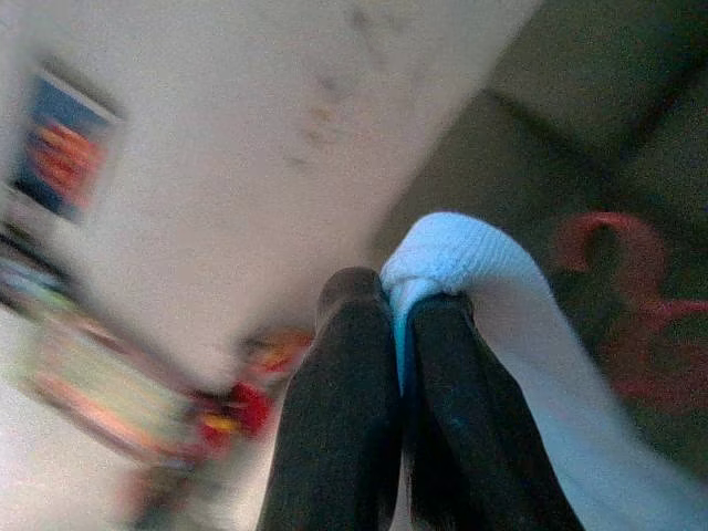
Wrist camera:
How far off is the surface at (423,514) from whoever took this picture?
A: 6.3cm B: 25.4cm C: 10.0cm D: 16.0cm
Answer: A
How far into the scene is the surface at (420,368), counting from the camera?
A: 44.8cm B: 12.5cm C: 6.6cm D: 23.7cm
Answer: C
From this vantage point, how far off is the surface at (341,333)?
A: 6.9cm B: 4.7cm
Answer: A
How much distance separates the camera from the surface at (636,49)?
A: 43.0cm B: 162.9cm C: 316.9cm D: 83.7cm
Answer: D
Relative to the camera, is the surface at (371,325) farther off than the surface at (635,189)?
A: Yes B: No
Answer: B
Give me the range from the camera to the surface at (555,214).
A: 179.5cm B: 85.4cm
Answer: B
